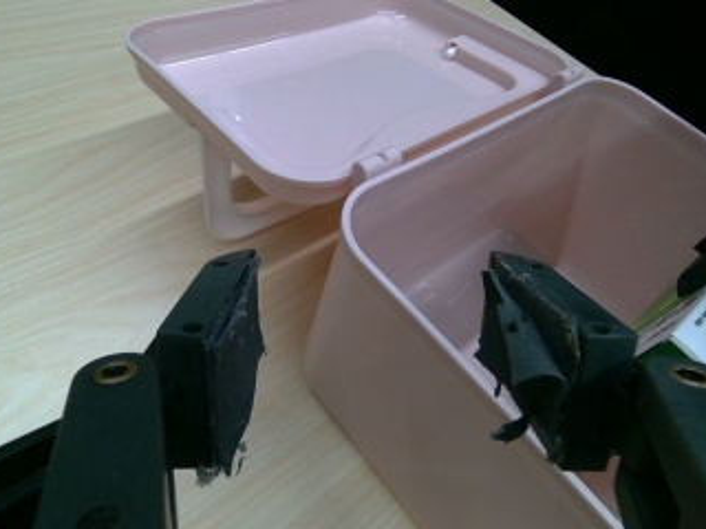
Along the viewing direction, how far away is point (482, 102)? Answer in cm. Roughly is fine.
Answer: 25 centimeters
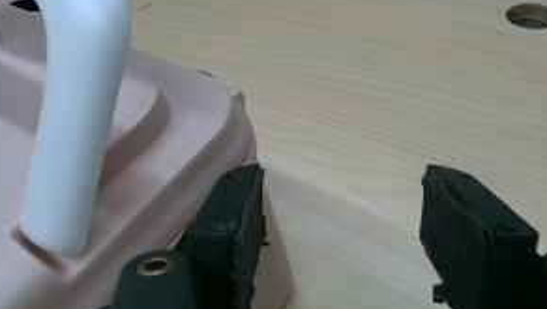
Along the viewing direction, how far away is point (461, 240)? Answer in cm. Roughly is fine.
Answer: 8 centimeters
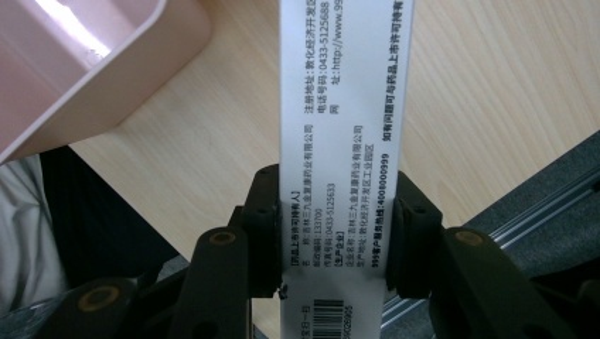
Along the viewing direction, how far away is point (133, 71)? Answer in cm. Roughly is fine.
Answer: 18 centimeters
